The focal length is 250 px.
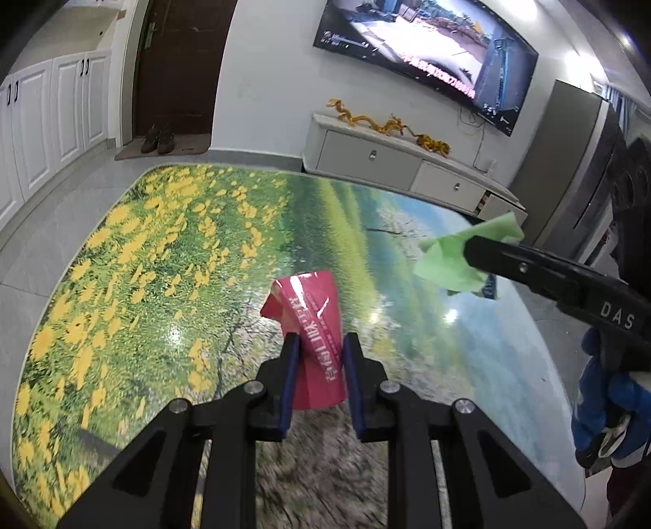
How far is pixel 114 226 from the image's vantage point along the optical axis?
0.663ft

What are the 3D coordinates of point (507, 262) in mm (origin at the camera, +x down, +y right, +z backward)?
(-6, 97, -104)

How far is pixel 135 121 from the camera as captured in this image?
1446 mm

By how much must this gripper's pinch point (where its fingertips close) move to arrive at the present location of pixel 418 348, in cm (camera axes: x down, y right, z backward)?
(2.8, 8.1, -6.2)

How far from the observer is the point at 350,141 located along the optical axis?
1.137 meters

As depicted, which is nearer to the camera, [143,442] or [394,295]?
[143,442]

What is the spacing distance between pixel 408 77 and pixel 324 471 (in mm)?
1669

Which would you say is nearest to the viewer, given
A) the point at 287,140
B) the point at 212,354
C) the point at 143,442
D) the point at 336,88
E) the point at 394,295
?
the point at 143,442

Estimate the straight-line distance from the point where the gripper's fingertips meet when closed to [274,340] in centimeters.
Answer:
5.2

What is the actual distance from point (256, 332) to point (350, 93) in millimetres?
1503

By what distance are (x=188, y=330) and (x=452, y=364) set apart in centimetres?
21.5

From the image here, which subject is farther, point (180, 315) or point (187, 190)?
point (187, 190)

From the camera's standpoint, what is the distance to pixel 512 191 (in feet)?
5.561

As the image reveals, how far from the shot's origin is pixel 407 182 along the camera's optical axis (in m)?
1.353

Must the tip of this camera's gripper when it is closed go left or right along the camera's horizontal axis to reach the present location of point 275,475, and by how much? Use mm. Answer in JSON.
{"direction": "left", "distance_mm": 26}

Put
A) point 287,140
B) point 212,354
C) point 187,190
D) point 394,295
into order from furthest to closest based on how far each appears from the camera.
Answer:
point 287,140 > point 187,190 > point 394,295 > point 212,354

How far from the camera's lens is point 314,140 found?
1.176 m

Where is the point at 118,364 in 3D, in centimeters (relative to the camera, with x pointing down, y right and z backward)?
(6.1, -13.8, -11.9)

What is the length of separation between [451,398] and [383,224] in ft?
0.760

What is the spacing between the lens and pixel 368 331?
0.195m

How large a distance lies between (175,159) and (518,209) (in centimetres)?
255.3

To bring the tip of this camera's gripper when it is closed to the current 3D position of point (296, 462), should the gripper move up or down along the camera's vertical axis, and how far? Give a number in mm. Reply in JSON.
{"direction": "down", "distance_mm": 73}

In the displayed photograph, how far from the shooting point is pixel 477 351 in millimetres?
205

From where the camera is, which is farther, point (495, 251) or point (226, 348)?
point (226, 348)

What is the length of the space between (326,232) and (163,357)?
8.10 inches

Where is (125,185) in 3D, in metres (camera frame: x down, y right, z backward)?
(-0.511, -1.131, -1.034)

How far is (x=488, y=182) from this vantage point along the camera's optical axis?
1402 millimetres
